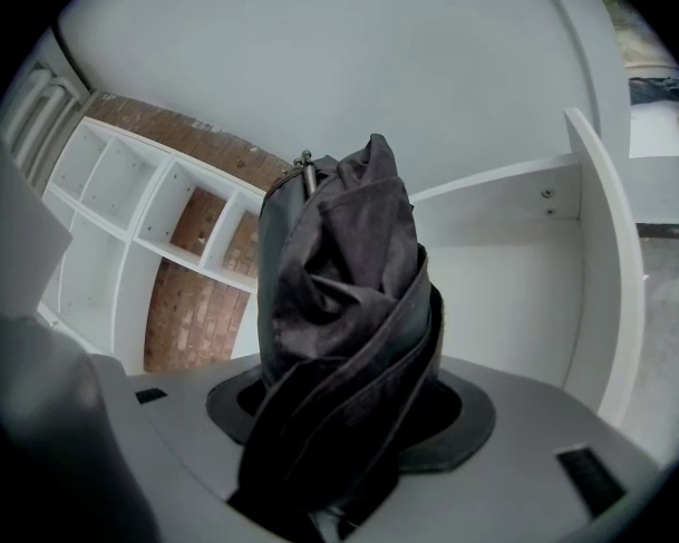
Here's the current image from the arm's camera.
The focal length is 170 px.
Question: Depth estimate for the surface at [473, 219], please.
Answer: 18.1 cm.

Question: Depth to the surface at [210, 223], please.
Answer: 66.3 cm.

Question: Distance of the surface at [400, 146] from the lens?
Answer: 45.4 cm.

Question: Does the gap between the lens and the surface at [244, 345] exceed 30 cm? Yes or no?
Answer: Yes.

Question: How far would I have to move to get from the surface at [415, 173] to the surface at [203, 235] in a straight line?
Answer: 94.5 cm.

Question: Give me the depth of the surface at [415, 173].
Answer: 54.3 cm.

